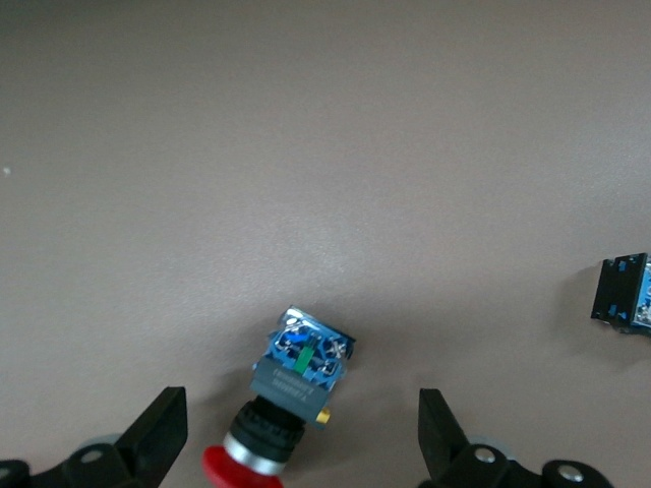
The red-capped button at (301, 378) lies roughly 0.008 metres from the fingertips.
